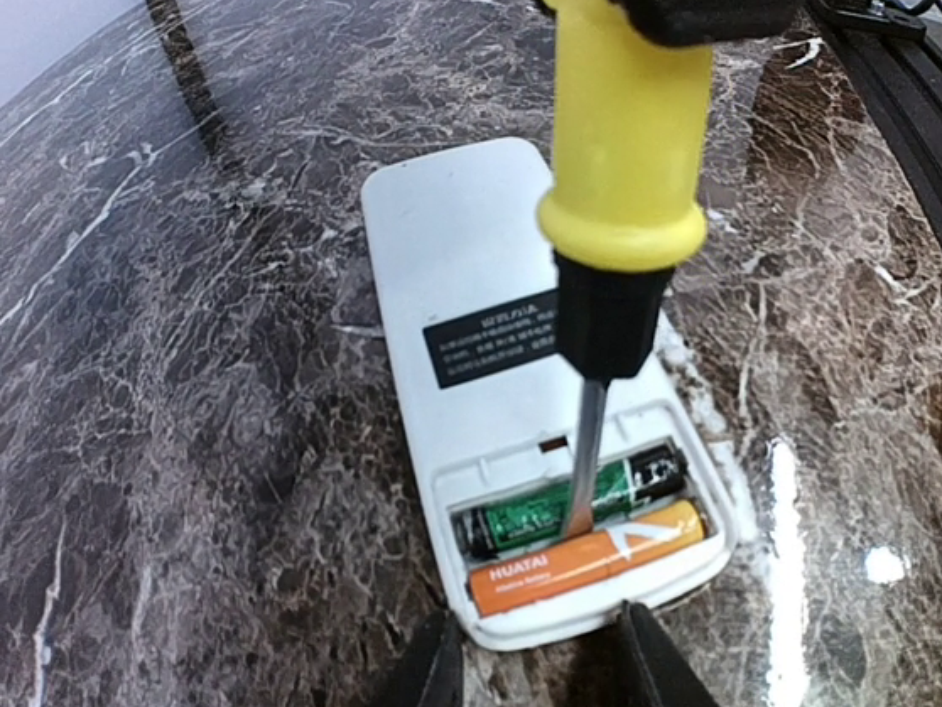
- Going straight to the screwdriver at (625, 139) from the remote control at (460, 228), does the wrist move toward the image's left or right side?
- Right.
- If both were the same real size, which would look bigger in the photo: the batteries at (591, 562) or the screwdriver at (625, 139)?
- The screwdriver.
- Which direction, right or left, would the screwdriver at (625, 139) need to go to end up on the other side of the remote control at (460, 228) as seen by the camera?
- Left.
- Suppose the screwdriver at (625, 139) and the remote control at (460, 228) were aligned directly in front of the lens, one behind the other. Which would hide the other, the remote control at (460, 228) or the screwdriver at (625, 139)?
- The screwdriver.
